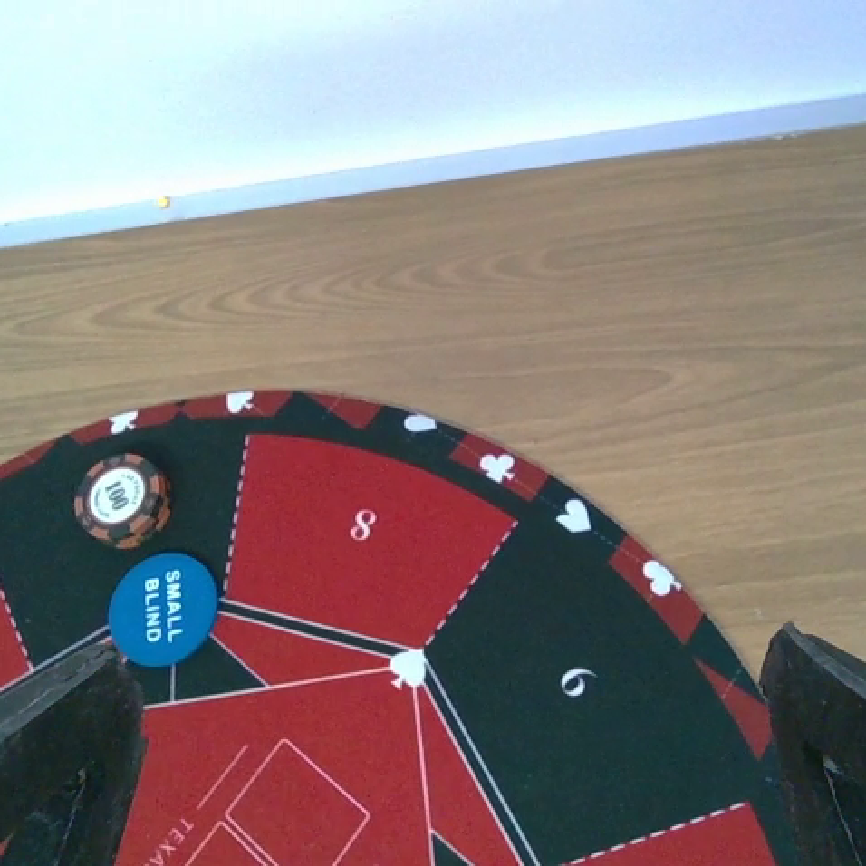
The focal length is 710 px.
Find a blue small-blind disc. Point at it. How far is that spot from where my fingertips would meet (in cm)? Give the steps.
Where the fingertips would meet: pixel (452, 681), depth ≈ 9.6 cm
Blue small-blind disc: pixel (162, 611), depth ≈ 30.5 cm
Ahead = object depth - fingertip depth = 30.5 - 9.6 = 20.9 cm
Right of the fingertips ≈ -12.4 cm
Down from the fingertips ≈ 4.2 cm
Distance = √(ahead² + right² + down²) = √(20.9² + (-12.4)² + 4.2²) = 24.7 cm
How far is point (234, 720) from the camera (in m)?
0.286
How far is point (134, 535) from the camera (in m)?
0.314
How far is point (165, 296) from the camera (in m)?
0.382
